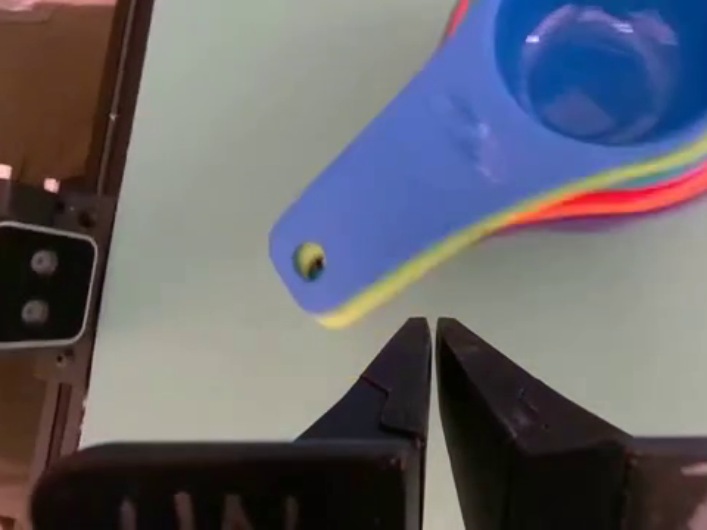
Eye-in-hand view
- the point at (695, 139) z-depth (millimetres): 100
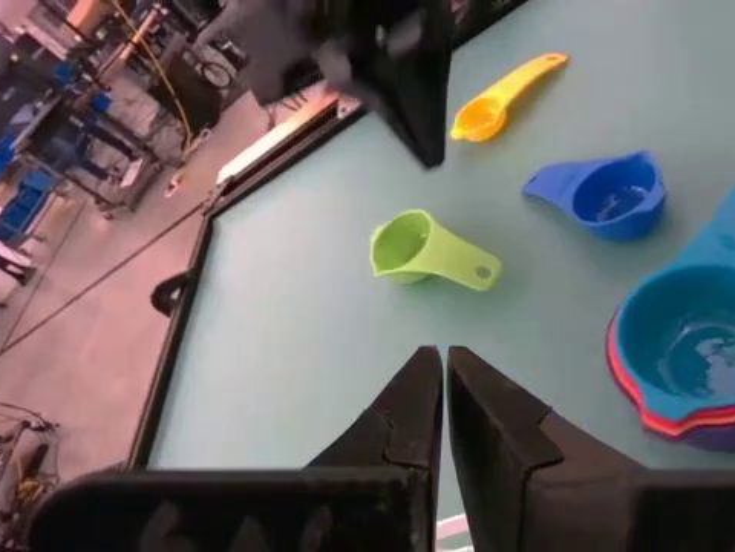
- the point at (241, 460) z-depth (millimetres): 461
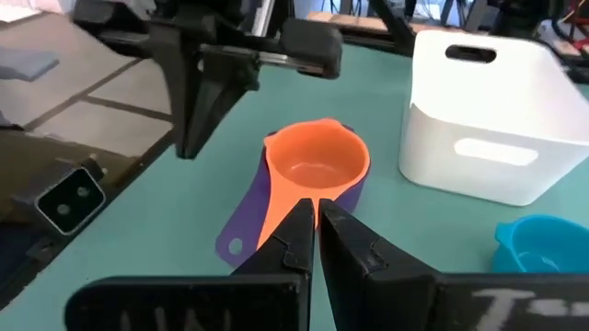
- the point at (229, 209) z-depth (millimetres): 267
